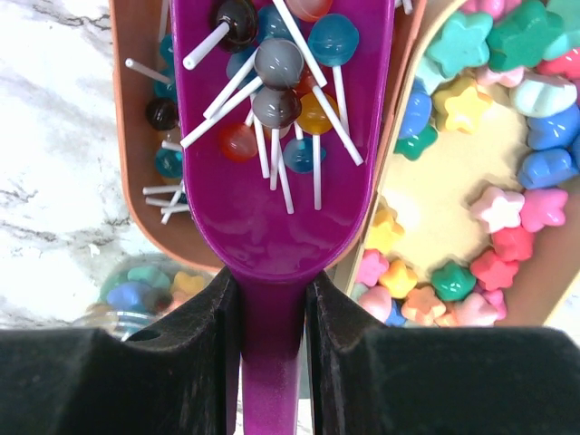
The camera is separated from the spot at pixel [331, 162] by 0.12m.
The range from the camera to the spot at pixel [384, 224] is 0.18m.
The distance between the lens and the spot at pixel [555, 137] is 0.15m.
